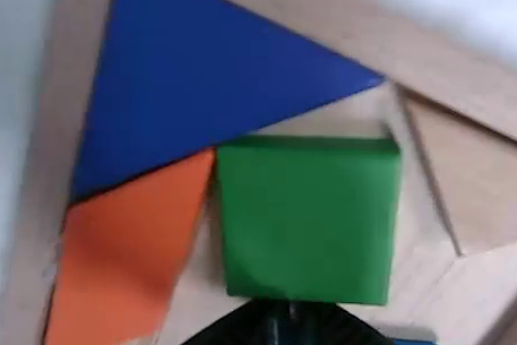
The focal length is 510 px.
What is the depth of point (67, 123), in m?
0.10
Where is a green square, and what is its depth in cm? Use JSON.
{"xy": [308, 217], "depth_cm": 10.2}
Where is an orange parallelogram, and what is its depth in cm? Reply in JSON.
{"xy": [125, 255], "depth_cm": 11.2}
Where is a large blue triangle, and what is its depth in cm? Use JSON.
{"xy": [191, 75], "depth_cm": 9.3}
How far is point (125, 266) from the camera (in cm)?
11.3
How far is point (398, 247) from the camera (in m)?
0.11
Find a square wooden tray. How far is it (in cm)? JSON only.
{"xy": [508, 114], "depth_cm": 9.0}
